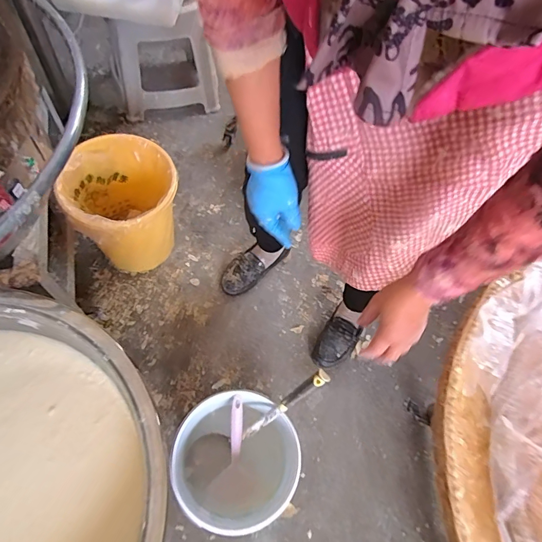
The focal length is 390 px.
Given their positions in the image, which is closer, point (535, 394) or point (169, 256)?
point (535, 394)

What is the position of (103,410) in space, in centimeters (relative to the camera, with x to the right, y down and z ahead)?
(-24.7, 20.6, 57.0)

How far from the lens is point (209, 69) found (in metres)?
1.191

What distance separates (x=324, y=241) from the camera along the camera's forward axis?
763 mm

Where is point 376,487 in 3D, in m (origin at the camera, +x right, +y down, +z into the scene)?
(0.230, 0.473, 0.845)

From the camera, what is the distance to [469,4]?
17.9 centimetres

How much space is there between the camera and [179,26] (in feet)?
3.331

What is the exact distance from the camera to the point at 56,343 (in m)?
0.598

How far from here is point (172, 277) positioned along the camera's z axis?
1.021 metres

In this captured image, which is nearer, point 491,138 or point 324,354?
point 491,138

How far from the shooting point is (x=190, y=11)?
1.028 m

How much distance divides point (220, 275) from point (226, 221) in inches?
6.48

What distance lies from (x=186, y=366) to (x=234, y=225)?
16.26 inches

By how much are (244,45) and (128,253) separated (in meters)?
0.592

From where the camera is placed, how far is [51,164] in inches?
19.27

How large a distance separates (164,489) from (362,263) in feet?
1.481

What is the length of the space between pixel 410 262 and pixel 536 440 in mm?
302

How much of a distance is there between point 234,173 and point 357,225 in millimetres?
654

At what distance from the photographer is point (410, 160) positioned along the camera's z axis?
52.7 centimetres

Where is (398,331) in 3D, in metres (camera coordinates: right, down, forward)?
(0.166, 0.080, 0.506)

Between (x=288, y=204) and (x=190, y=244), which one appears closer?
(x=288, y=204)

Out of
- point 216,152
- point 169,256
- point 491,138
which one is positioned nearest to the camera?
point 491,138

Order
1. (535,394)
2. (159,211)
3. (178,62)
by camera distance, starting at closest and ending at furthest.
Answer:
(535,394), (159,211), (178,62)
